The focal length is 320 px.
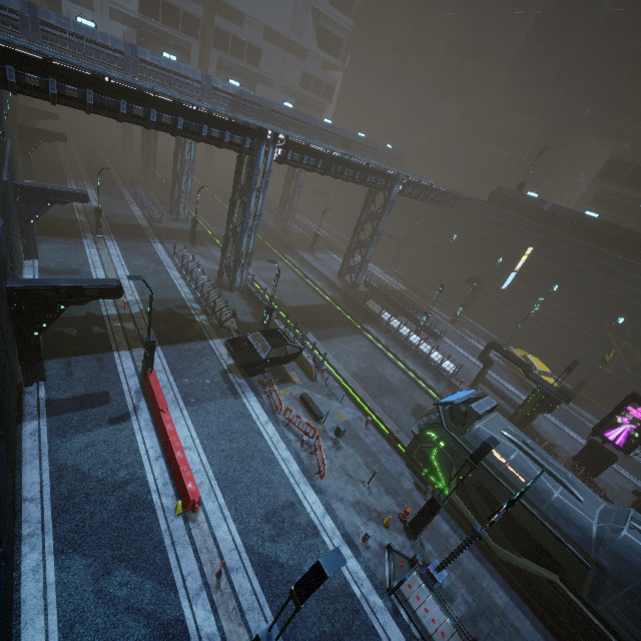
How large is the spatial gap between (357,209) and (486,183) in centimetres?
2004

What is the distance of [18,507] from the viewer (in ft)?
33.6

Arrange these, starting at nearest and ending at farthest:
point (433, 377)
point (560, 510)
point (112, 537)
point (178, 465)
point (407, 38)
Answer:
point (112, 537) < point (178, 465) < point (560, 510) < point (433, 377) < point (407, 38)

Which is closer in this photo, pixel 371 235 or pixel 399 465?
pixel 399 465

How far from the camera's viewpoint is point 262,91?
181 ft

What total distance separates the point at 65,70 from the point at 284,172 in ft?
163

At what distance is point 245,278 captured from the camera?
25.8m

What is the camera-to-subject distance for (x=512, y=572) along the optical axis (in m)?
13.5

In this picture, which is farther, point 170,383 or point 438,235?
point 438,235

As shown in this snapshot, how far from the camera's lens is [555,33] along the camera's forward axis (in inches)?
1540

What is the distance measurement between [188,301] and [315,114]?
56.3 meters

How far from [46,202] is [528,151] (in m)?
55.1

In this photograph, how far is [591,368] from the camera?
97.7 ft

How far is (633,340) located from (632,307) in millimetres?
2783

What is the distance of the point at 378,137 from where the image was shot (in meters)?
63.4

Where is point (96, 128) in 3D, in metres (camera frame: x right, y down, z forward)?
(-44.57, -38.19, 63.81)

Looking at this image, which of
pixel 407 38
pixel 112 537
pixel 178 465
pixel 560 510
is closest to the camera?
pixel 112 537

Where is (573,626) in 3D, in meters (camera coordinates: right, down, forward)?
(9.19, 11.11, 11.64)

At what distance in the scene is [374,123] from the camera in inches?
2518

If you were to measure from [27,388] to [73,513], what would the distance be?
6.42 m

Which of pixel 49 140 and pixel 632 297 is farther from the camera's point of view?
pixel 49 140

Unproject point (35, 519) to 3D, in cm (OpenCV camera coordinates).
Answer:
(-901, 629, 1013)

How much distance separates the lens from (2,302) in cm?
1064
